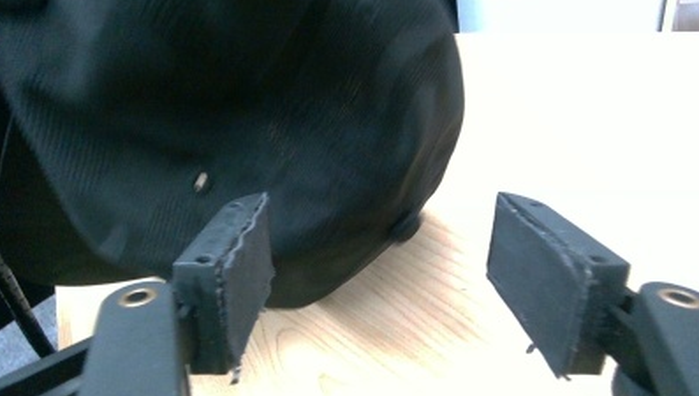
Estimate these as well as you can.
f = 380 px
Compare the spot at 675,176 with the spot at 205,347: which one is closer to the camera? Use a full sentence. Comparing how far the spot at 675,176 and the spot at 205,347 are from the camera, the nearer is the spot at 205,347.
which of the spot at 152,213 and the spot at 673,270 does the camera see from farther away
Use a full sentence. As for the spot at 152,213 and the spot at 673,270, the farther away is the spot at 673,270.
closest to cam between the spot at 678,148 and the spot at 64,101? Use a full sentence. Weighing the spot at 678,148 against the spot at 64,101 for camera distance, the nearer is the spot at 64,101.
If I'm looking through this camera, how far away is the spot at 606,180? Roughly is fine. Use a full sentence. The spot at 606,180 has a depth from the camera of 249 millimeters.
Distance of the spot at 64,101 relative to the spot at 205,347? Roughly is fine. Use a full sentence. The actual distance between the spot at 205,347 and the spot at 64,101 is close to 89 millimeters.
